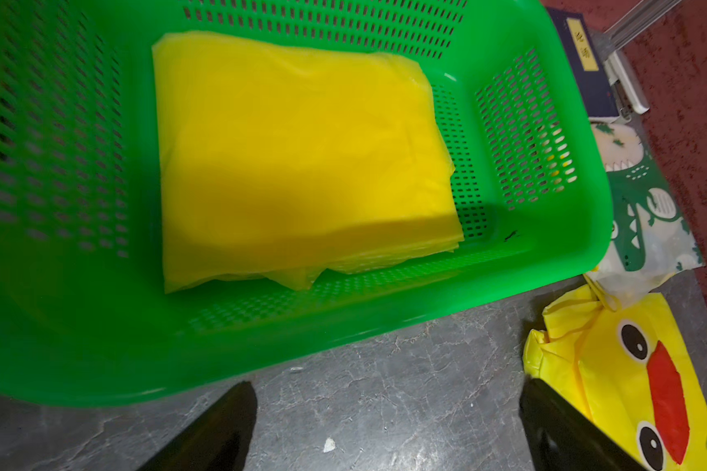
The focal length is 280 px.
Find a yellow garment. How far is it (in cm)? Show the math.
Pixel: (308, 168)
Opposite edges: (161, 164), (447, 150)
Size in pixels = √((447 - 161)² + (164 - 150)²) = 286 px
Physical size ≈ 23.0 cm
Distance = focal length × physical size / size in pixels = 280 × 23.0 / 286 = 22.5 cm
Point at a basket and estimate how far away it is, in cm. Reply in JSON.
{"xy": [100, 340], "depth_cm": 10.3}
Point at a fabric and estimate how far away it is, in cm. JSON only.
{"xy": [653, 248], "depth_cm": 34.8}
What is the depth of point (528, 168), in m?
0.279
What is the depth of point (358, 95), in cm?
23.8
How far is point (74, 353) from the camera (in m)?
0.094
